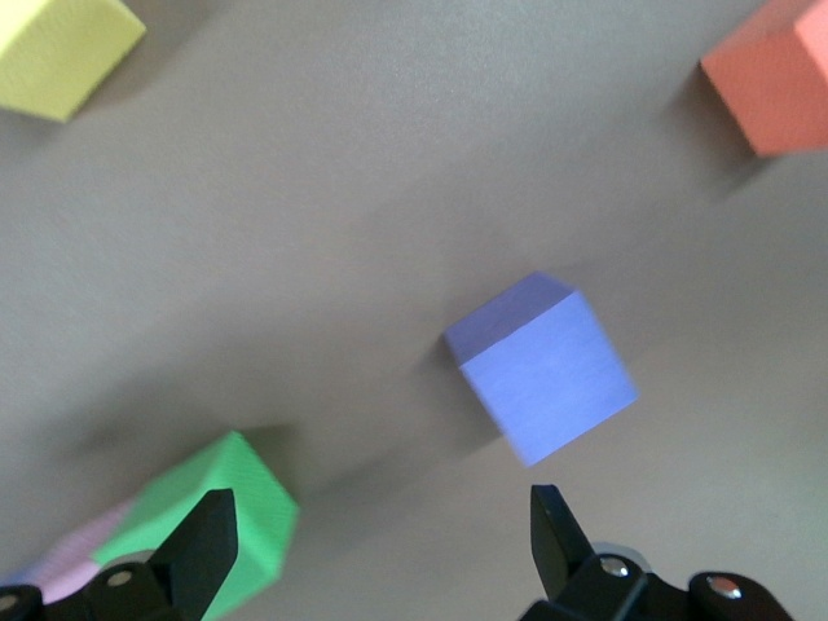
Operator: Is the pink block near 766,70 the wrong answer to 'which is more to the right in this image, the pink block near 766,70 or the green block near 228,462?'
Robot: no
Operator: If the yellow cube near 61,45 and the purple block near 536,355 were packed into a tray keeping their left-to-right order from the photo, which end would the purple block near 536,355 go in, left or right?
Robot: right
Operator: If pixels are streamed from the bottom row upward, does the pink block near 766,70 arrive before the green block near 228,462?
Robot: no
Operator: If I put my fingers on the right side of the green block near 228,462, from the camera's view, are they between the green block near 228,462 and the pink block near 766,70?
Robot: yes
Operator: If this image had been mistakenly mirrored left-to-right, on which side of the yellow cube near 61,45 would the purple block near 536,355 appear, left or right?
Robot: left
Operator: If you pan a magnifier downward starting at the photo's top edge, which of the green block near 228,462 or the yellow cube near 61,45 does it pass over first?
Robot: the yellow cube
